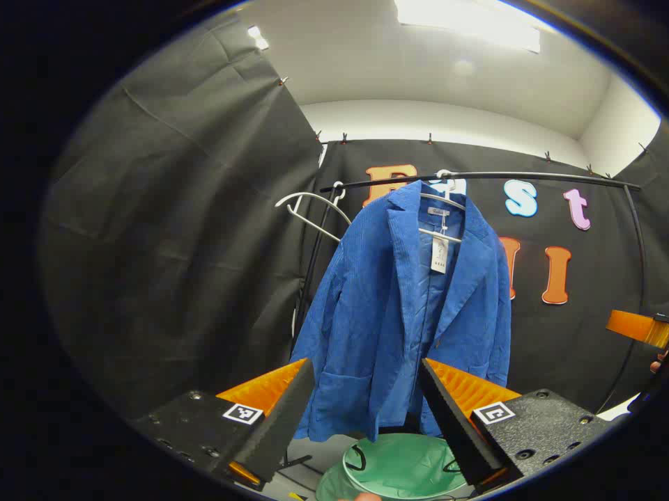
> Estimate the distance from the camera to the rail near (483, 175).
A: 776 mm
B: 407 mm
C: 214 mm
B
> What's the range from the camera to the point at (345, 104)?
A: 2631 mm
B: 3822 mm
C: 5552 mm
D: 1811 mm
D
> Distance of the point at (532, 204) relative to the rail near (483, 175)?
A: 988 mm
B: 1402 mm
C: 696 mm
C
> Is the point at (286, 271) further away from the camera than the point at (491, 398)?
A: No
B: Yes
B
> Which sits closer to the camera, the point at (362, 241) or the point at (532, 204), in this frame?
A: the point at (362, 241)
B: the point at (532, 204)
A
